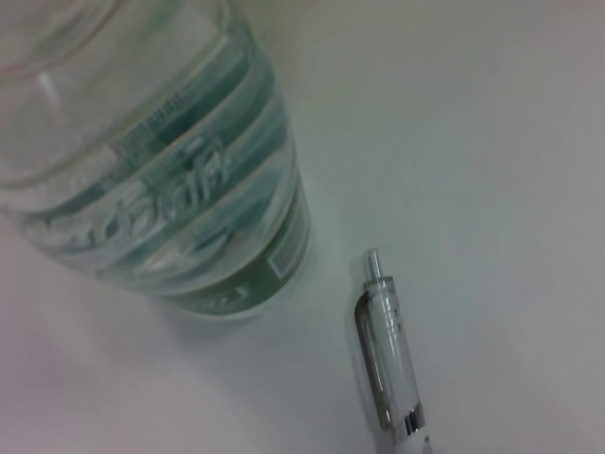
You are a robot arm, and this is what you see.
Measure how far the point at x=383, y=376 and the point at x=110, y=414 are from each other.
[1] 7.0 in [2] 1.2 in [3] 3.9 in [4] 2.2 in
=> [3]
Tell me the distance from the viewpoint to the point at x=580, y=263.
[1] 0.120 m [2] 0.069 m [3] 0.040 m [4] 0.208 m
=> [4]
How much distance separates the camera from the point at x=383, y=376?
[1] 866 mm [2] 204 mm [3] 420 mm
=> [2]
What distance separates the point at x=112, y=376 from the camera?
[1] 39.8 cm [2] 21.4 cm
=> [2]
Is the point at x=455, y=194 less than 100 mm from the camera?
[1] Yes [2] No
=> [2]
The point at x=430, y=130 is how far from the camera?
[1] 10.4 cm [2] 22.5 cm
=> [2]
